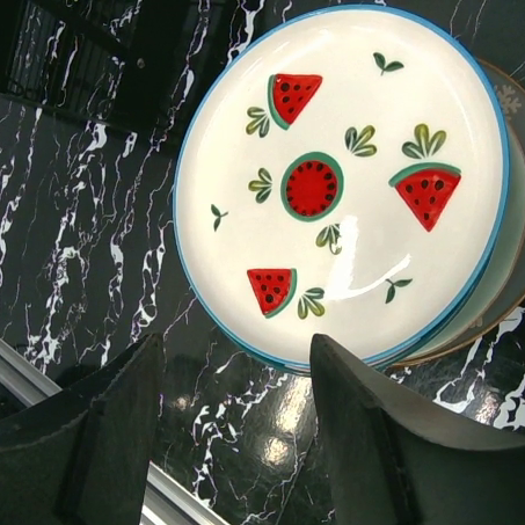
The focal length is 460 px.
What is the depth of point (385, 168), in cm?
25.0
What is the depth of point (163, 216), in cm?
45.3
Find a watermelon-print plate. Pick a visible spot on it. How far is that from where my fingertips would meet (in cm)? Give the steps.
Where the fingertips would meet: pixel (235, 342), depth: about 14.9 cm
Watermelon-print plate: pixel (343, 174), depth: about 26.4 cm
Ahead = object depth - fingertip depth = 26.4 - 14.9 = 11.5 cm
Right of the fingertips: about 6.1 cm
Down from the fingertips: about -8.3 cm
Total distance = sqrt(ahead^2 + right^2 + down^2) = sqrt(11.5^2 + 6.1^2 + (-8.3)^2) = 15.4 cm
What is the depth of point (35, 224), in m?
0.568
